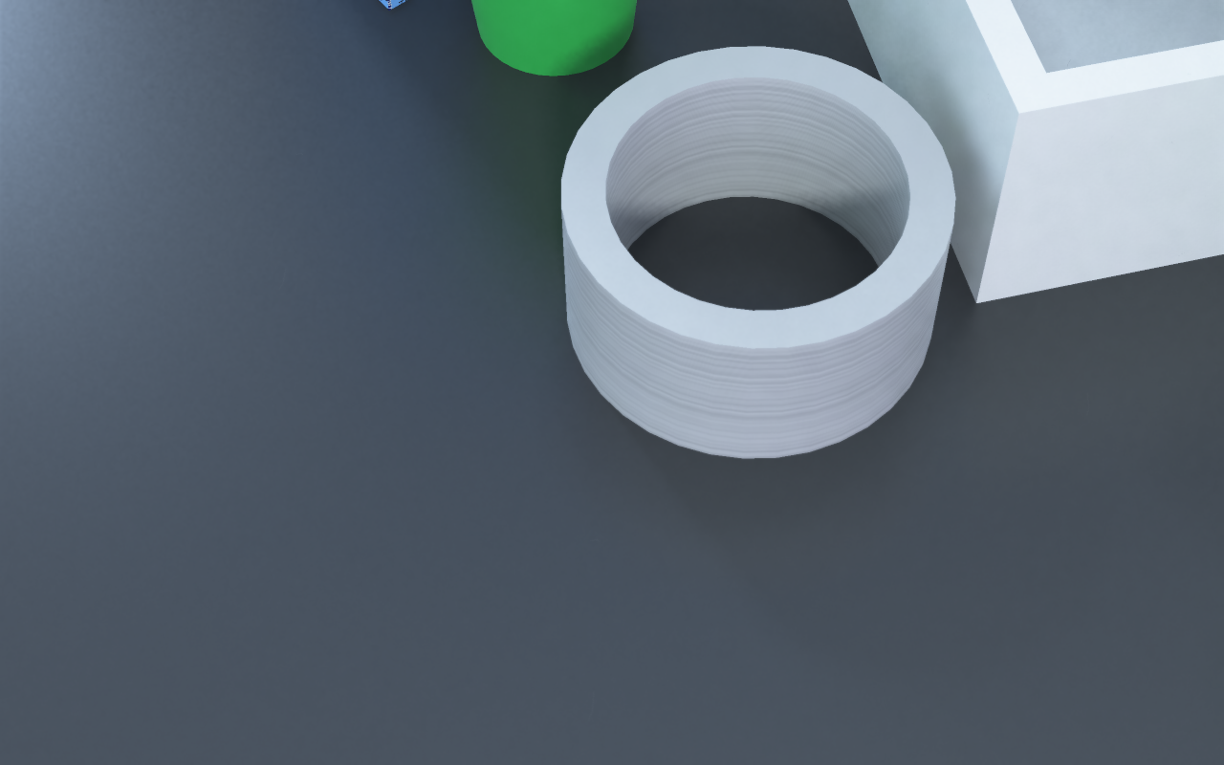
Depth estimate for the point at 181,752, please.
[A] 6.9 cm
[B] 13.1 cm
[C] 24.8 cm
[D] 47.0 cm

D

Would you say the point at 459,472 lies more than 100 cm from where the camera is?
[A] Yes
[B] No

B

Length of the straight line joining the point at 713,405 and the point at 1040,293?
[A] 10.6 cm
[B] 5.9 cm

A

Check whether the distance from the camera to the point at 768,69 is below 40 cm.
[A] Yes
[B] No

B

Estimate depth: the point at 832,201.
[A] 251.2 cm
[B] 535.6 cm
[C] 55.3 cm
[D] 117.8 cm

C

